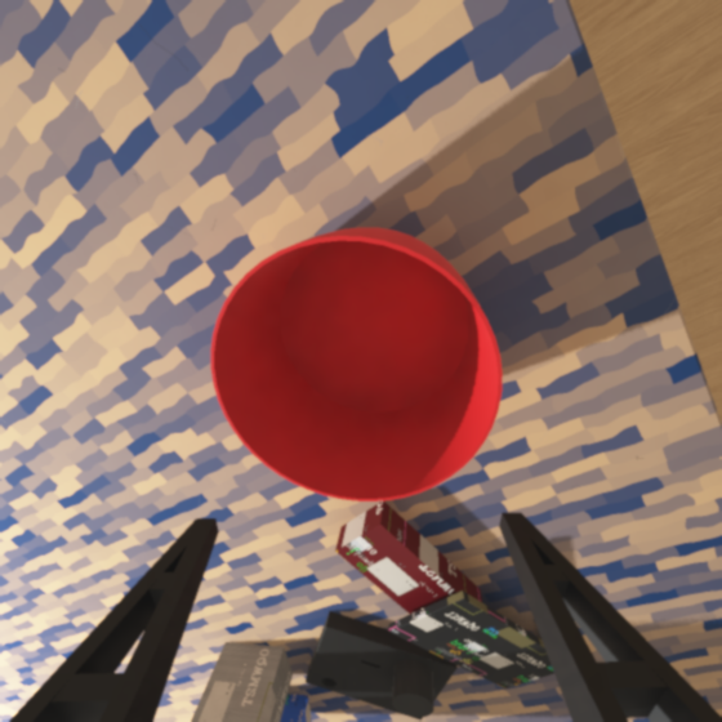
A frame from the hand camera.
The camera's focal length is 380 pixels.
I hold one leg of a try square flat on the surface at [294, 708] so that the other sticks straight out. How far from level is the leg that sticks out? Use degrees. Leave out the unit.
11

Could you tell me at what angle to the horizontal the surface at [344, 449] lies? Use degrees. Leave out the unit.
88

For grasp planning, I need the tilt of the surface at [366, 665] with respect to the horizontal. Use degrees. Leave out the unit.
1

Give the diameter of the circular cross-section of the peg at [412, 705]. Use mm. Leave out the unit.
32

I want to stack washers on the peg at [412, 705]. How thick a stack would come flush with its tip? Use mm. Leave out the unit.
23

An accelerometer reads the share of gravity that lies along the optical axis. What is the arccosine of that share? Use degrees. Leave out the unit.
25

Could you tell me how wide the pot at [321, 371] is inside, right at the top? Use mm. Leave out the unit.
110

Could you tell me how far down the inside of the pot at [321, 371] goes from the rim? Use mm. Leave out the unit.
69

